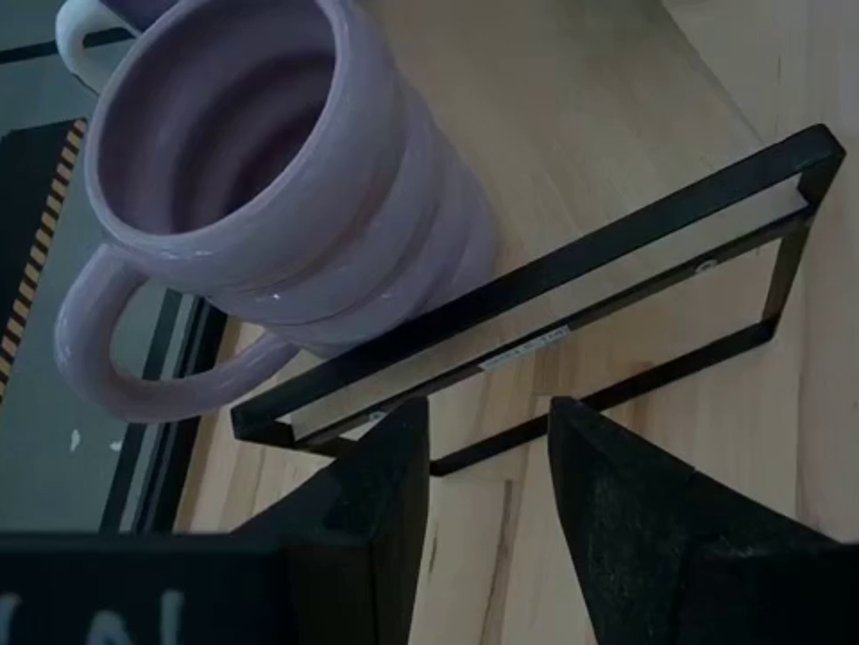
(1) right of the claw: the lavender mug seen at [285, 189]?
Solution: no
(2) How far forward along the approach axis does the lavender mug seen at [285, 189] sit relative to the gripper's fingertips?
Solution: The lavender mug seen at [285, 189]: 1.1in.
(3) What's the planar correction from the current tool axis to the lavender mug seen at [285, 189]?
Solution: You'd move 1.7in left and 1.6in up.
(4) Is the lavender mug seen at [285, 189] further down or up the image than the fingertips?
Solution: In the image, the lavender mug seen at [285, 189] appears further up.
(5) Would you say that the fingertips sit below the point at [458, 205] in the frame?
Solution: Yes.
